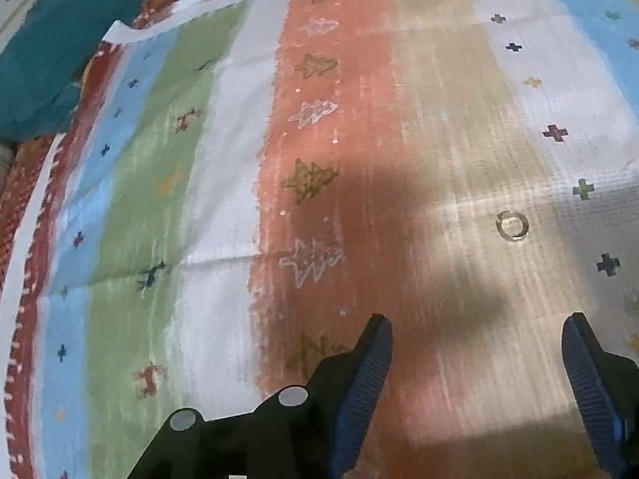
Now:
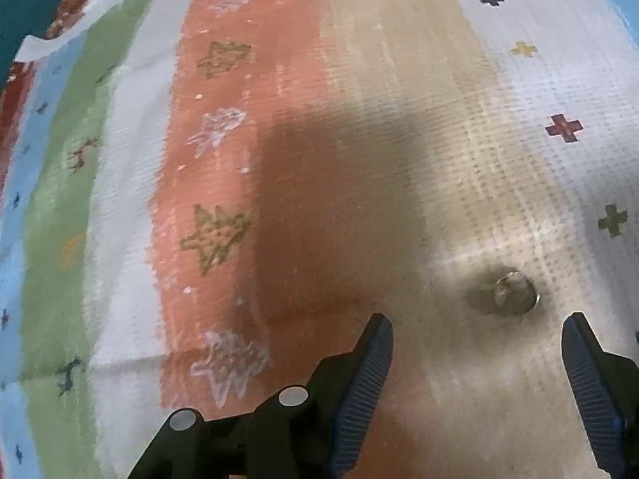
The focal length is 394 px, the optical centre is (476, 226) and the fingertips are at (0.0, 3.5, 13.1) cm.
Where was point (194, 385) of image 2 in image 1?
[280, 271]
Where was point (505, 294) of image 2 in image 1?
[507, 227]
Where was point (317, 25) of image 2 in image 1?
[388, 53]
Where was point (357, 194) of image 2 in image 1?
[414, 161]
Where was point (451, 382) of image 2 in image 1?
[466, 278]
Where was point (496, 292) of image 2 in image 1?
[502, 225]
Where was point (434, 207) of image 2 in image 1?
[465, 172]
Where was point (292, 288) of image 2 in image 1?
[365, 215]
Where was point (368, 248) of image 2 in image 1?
[419, 193]
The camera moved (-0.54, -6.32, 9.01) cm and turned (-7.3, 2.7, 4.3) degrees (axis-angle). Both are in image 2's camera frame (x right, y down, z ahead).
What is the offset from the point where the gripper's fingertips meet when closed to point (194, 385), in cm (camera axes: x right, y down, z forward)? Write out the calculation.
Same point in image 1: (280, 271)
Lens distortion: too large to triangulate
Estimated depth ≈ 13.9 cm
Right of the camera ≈ -13.2 cm
Down from the camera ≈ 7.5 cm
From the fingertips = (right, down, depth) - fingertips = (-13.2, 7.5, 13.9) - (0.0, 3.5, 13.1) = (-13.2, 4.0, 0.8) cm
Between the fingers? no
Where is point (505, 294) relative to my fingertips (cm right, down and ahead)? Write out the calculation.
Same point in image 1: (507, 227)
Lens distortion: small
With the camera's turn undone = (507, 227) rotated by (7.3, -2.7, -4.3) degrees = (487, 175)
Parallax in y = 175 - 294 = -119 px
Pixels from centre = 175 - 226 = -51 px
Depth = (focal length * move down - pixels from centre * move ahead) / parallax = (394 * (-6.32) - (-51) * 9.01) / (-119) = (-2490.08 - (-459.51)) / (-119) = -2030.57 / (-119) = 17.1 cm
Right of the camera = (x - centre x) * depth / focal length = (505 - 476) * 17.1 / 394 = 1.3 cm
Down from the camera = (y - centre y) * depth / focal length = (294 - 226) * 17.1 / 394 = 3.0 cm
From the fingertips = (right, down, depth) - fingertips = (1.3, 3.0, 17.1) - (0.0, 3.5, 13.1) = (1.3, -0.5, 4.0) cm
Between the fingers? no
